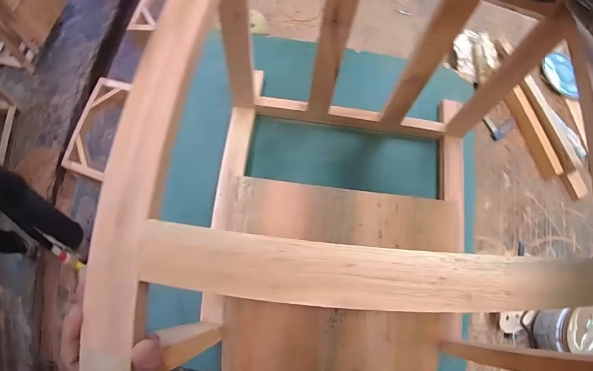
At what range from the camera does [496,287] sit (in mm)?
244

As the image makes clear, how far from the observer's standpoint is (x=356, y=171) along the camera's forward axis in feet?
2.414

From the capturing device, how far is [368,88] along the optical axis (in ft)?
2.637

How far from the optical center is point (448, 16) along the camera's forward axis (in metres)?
0.416

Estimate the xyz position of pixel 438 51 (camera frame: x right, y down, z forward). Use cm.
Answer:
(18.2, -17.7, 47.2)

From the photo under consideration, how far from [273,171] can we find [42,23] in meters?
1.782

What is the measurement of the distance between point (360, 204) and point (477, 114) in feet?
0.859

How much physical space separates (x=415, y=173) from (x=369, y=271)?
0.528m

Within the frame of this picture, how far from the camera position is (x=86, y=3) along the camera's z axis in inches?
74.39

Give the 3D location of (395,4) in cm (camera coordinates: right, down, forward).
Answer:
(23.1, -44.6, 87.4)

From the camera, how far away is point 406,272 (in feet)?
0.802

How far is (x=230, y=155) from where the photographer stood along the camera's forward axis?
69.5 centimetres

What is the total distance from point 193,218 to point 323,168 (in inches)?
10.10

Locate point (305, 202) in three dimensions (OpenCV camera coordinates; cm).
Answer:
(1.4, 2.7, 63.4)

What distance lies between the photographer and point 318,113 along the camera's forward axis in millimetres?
706

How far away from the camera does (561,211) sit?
30.07 inches
